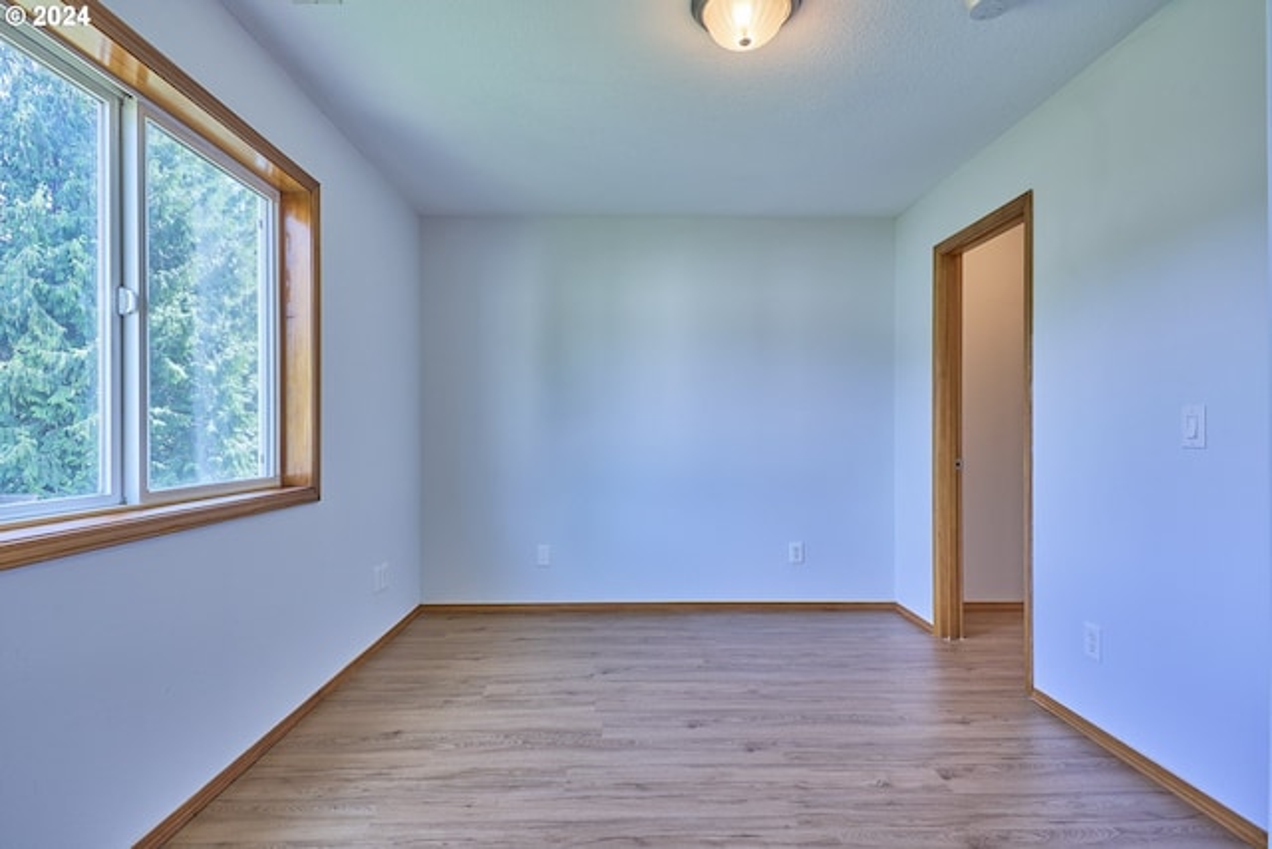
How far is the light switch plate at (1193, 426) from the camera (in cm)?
170.9
